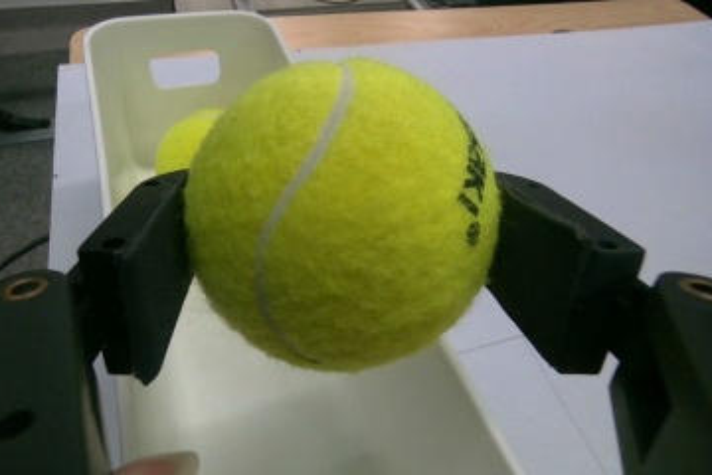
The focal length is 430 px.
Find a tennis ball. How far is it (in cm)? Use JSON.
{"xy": [345, 202], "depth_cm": 7.6}
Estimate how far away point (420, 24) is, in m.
0.498
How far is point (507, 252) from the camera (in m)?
0.099
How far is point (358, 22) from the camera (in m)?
0.486
